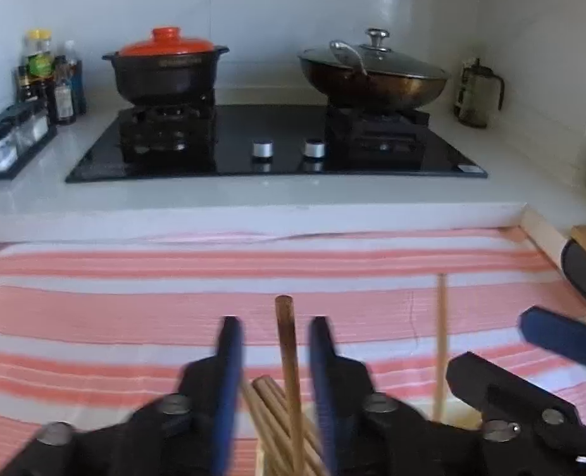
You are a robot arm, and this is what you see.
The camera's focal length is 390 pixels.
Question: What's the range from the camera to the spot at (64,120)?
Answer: It's 81 cm away.

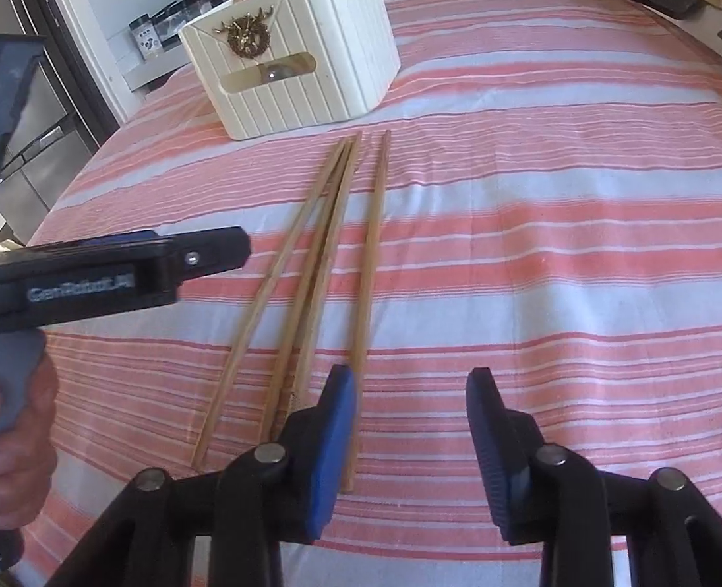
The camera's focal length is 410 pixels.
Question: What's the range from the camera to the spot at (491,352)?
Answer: It's 15 cm away.

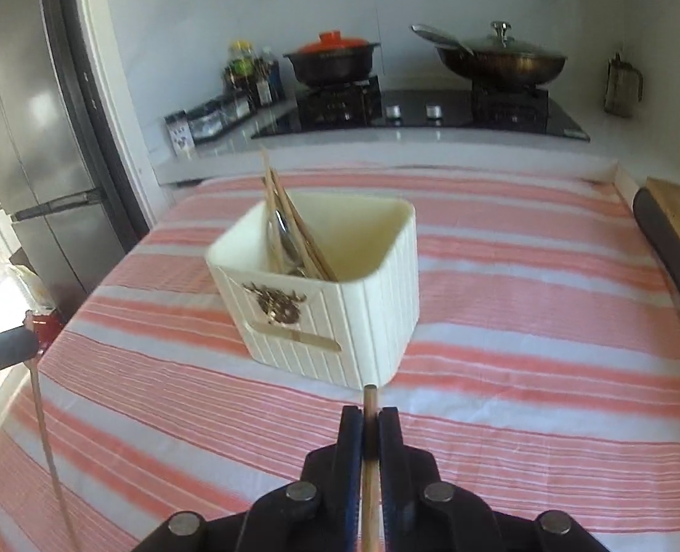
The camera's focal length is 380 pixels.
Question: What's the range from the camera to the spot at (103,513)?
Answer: It's 25 cm away.

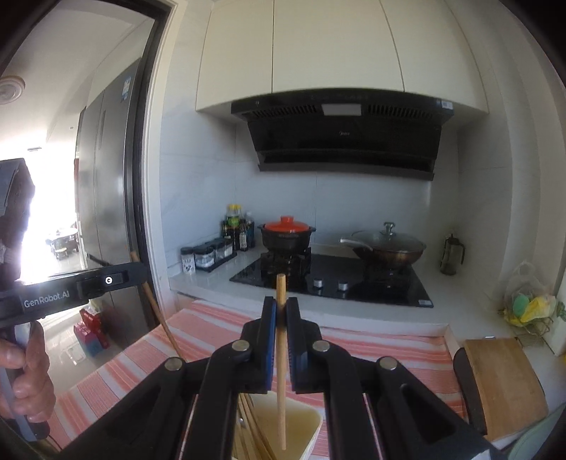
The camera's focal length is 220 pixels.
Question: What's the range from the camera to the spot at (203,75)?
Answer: It's 75 cm away.

